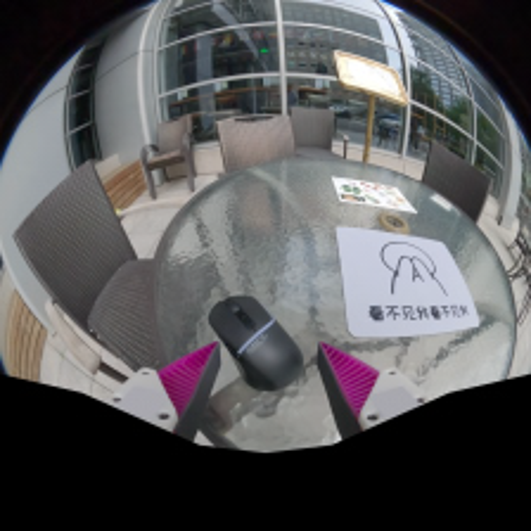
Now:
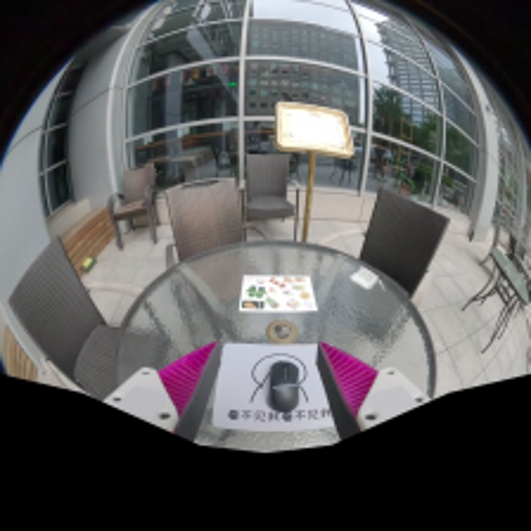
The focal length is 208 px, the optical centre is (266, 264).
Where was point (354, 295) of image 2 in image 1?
[439, 211]
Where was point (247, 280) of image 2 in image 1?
[337, 181]
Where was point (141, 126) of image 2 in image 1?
[173, 84]
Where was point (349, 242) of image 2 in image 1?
hidden
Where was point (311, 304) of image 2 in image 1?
[409, 207]
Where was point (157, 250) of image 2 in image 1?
hidden
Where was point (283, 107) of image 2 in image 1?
[339, 55]
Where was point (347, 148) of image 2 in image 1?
[403, 97]
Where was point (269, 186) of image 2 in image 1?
[313, 138]
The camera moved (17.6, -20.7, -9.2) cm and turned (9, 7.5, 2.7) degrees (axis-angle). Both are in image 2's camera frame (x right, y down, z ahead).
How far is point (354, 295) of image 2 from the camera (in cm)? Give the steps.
Match in image 1: (439, 211)
Lens distortion: too large to triangulate
Estimated depth ~ 61.6 cm
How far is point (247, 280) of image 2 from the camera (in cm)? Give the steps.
Match in image 1: (337, 181)
Lens distortion: too large to triangulate
Estimated depth ~ 66.5 cm
